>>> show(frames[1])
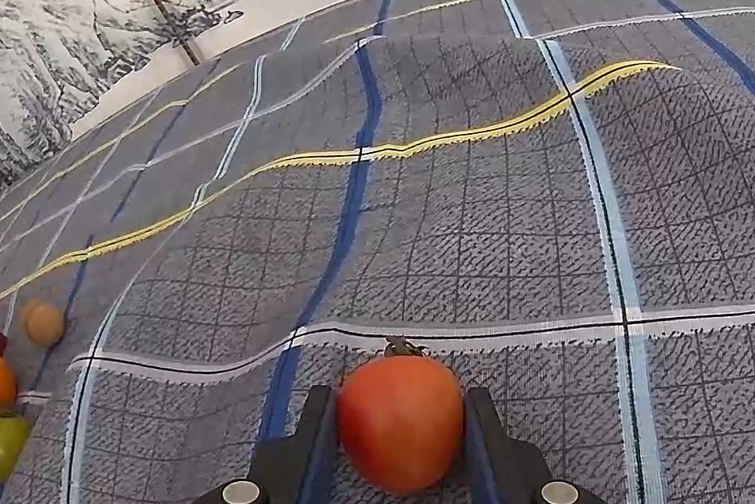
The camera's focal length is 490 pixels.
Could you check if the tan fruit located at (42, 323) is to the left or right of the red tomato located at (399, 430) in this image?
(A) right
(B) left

(B) left

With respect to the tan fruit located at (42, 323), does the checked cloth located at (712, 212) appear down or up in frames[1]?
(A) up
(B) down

(A) up

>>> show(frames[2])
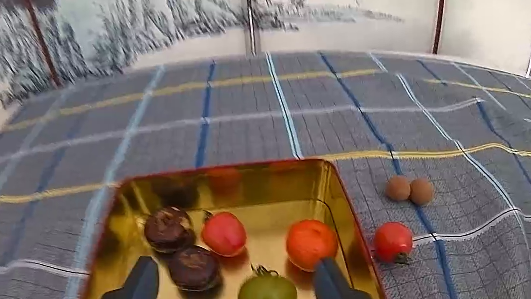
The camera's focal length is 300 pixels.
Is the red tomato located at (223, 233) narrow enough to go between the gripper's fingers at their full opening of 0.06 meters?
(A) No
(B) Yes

(B) Yes

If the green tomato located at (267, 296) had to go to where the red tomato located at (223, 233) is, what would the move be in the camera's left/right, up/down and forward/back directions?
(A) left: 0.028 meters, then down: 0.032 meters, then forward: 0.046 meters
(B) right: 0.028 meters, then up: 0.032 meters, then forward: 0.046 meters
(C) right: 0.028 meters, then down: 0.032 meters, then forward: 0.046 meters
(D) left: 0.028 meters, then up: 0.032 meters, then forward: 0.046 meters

(D) left: 0.028 meters, then up: 0.032 meters, then forward: 0.046 meters

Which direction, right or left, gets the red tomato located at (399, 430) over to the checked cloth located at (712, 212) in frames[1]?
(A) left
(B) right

(B) right

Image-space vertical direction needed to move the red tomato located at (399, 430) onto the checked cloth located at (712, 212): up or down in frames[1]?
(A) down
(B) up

(B) up

